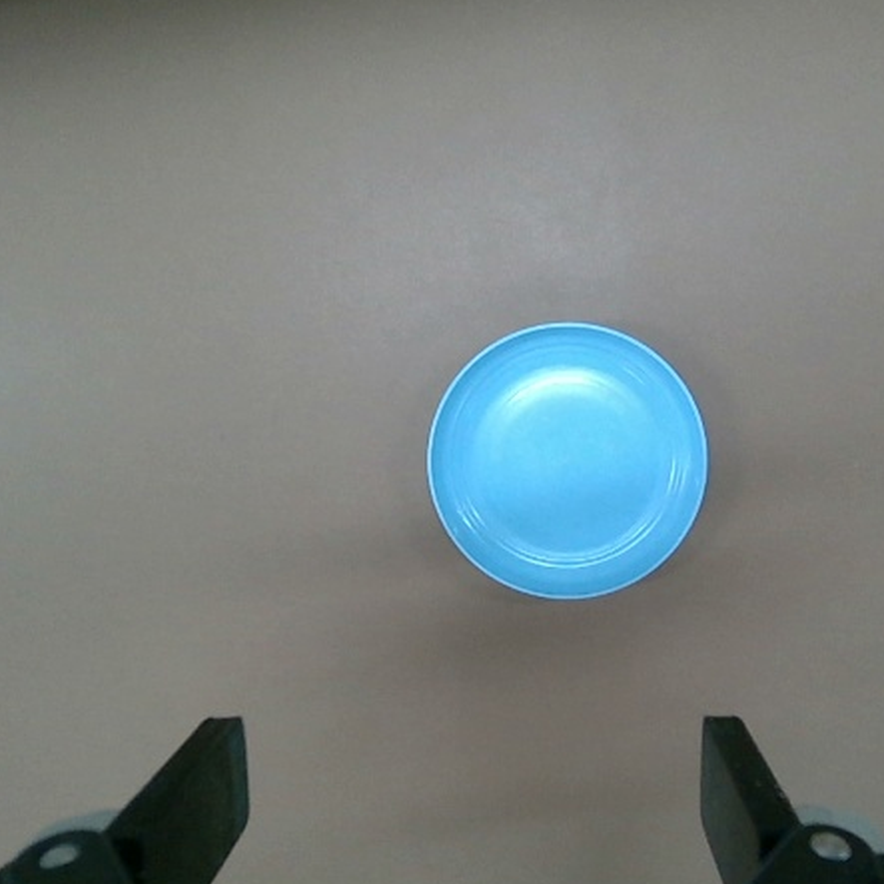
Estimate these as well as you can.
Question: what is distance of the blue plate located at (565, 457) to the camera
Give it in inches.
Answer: 22.3 inches

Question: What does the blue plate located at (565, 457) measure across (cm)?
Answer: 19.7 centimetres

